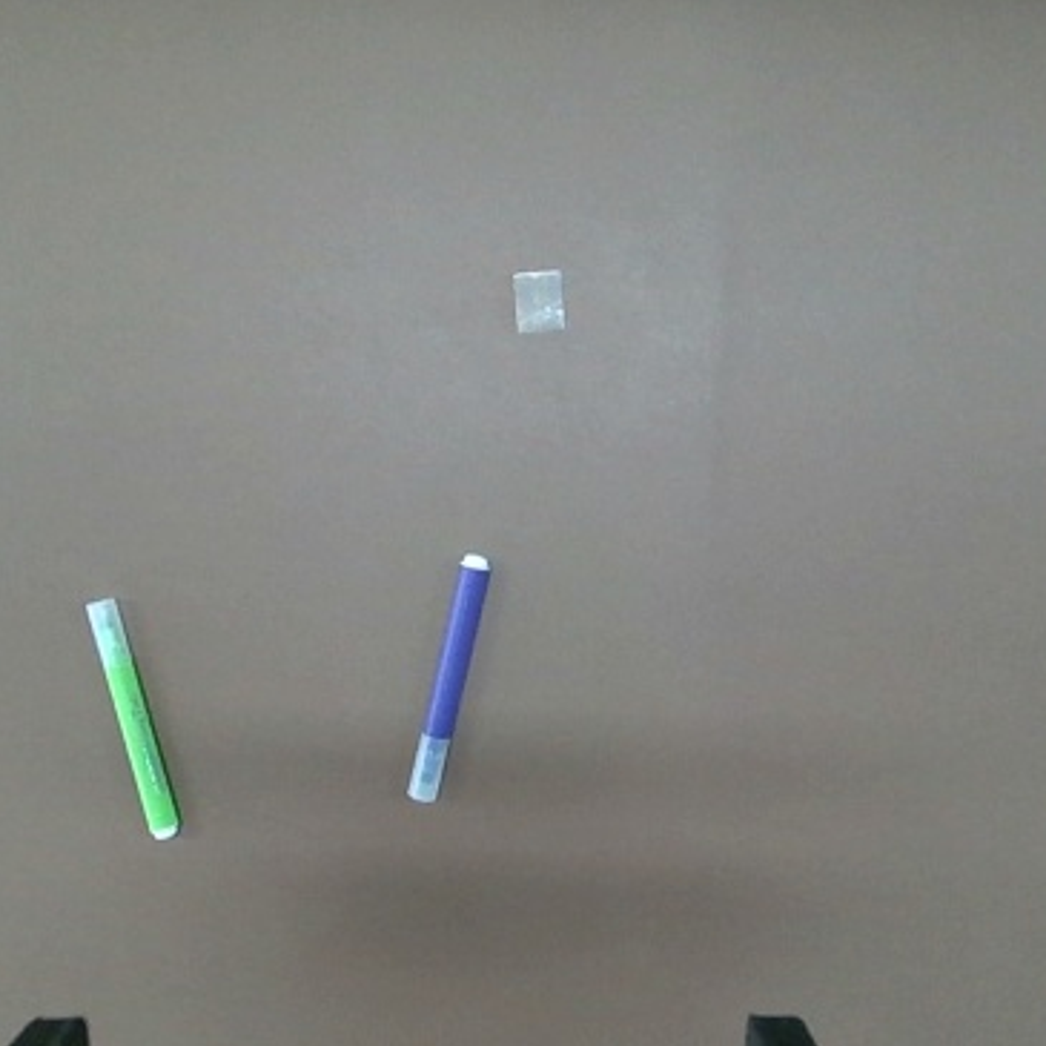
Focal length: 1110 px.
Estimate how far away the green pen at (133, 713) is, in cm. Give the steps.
Real span ~ 13.3 cm
Endpoints: (101, 600), (169, 837)
Apparent span = sqrt((169 - 101)**2 + (837 - 600)**2) = 247 px
Distance from the camera = focal length * real span / apparent span = 1110 * 13.3 / 247 = 59.8 cm
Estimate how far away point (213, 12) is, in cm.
55.3
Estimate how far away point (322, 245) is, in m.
0.56
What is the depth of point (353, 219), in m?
0.56
